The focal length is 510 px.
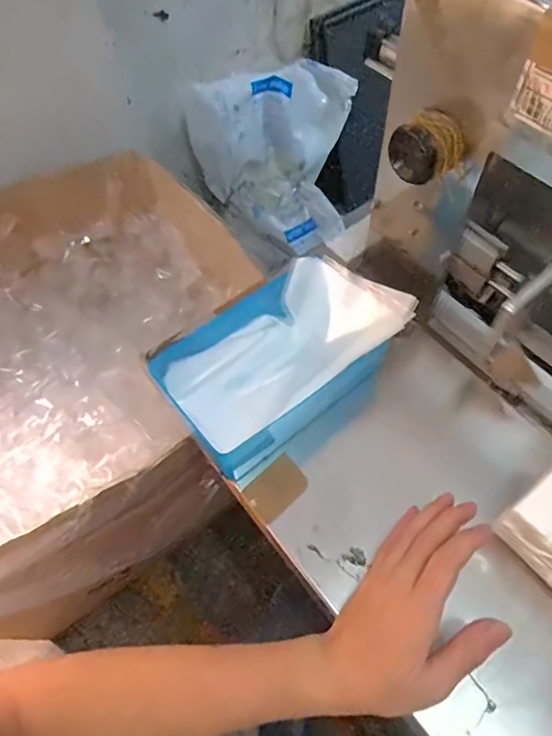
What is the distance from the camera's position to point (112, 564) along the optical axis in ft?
2.236

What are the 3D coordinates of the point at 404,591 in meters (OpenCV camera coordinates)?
(0.091, 0.157, 0.358)

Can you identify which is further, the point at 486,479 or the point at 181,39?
the point at 181,39

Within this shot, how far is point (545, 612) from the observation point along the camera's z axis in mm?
390

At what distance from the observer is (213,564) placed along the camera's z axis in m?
0.824

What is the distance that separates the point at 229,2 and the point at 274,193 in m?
0.433

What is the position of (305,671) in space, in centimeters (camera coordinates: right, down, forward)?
(2.0, 20.9, 35.3)

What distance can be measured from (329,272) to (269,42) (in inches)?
43.02

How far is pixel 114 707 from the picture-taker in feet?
1.072

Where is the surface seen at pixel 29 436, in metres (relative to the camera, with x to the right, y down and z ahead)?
(-0.357, 0.099, 0.739)

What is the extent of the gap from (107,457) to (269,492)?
0.340m

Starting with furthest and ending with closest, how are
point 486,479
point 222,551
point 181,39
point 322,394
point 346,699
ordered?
point 181,39 → point 222,551 → point 486,479 → point 322,394 → point 346,699

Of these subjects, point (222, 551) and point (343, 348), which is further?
point (222, 551)

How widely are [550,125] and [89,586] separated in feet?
2.380

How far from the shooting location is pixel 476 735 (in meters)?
0.366

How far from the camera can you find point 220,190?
139.8 centimetres

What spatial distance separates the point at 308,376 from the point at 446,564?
8.36 inches

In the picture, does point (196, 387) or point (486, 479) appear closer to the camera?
point (196, 387)

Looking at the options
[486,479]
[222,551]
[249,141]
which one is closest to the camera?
[486,479]

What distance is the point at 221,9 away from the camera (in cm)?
114.8

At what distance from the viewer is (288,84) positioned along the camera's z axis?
4.132 feet

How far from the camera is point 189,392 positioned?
477 millimetres

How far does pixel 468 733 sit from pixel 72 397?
2.089 ft
